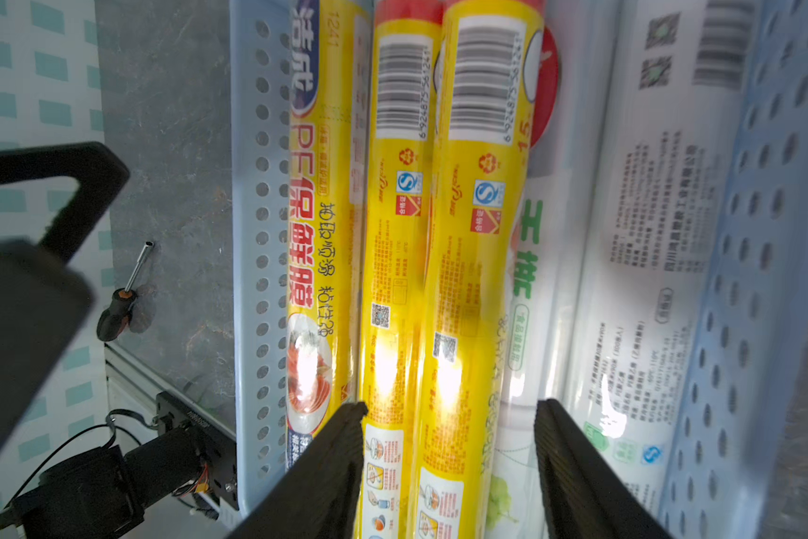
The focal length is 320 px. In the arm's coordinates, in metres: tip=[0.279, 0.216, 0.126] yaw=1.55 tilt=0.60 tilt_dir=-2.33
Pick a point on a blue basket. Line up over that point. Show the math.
Blue basket: at (759, 333)
Where the gripper would land: (500, 363)
Offset right in the picture: about 0.082 m
Offset up in the picture: about 0.027 m
Picture right, in the arm's axes = (cos(yaw), sin(yaw)) = (cos(1.55), sin(1.55)) = (0.021, 1.000)
Picture up, in the arm's axes = (-sin(yaw), cos(yaw)) = (-1.000, 0.021)
Move = offset right * picture right + offset up * picture up = 0.082 * (0.021, 1.000) + 0.027 * (-1.000, 0.021) = (-0.025, 0.083) m
Target = tip + move = (0.279, 0.216) + (-0.025, 0.083) = (0.254, 0.299) m
Distance to move = sqrt((-0.025)^2 + 0.083^2) = 0.087 m
Lined up to begin with (within 0.02 m)? 0.087 >= 0.02, so no
